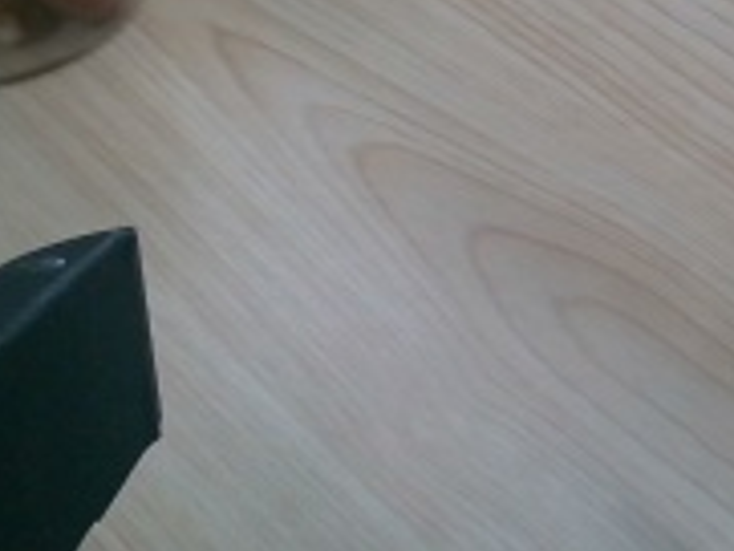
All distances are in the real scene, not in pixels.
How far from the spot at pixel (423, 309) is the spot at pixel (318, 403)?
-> 2.2cm.
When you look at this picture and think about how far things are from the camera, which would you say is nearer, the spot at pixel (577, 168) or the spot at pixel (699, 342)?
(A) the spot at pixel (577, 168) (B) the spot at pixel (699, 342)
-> B
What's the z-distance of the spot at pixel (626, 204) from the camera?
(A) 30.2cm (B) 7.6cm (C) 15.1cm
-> C
